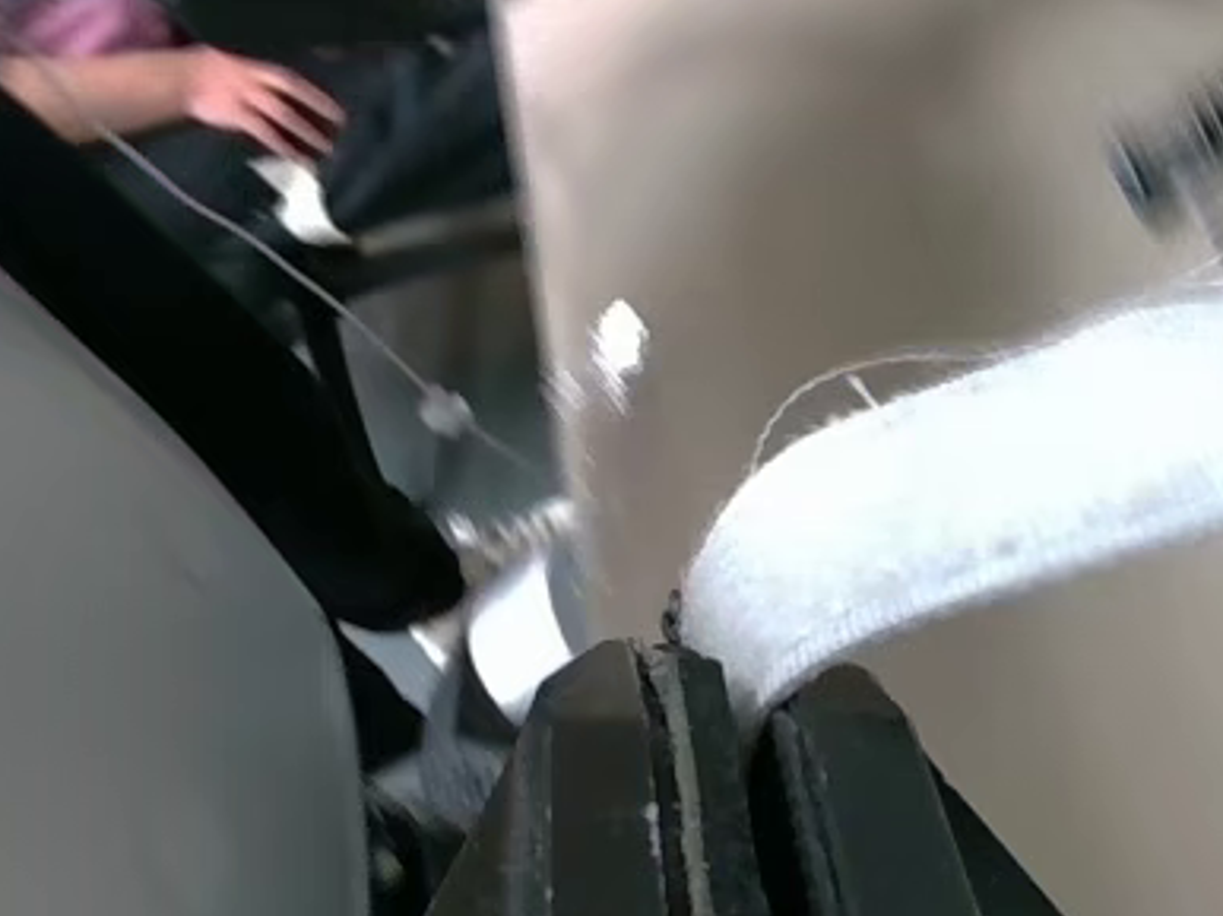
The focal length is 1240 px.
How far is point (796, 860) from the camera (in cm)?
6.6
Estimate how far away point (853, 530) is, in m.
0.081
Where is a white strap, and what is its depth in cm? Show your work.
Location: (1097, 473)
Opposite edges: (1103, 322), (1170, 544)
Size in pixels = sqrt((1170 - 1103)**2 + (544 - 322)**2) = 232 px
Real size ~ 1.5 cm
Distance from the camera = focal length * real size / size in pixels = 1240 * 1.5 / 232 = 8.0 cm
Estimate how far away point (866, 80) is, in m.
0.272
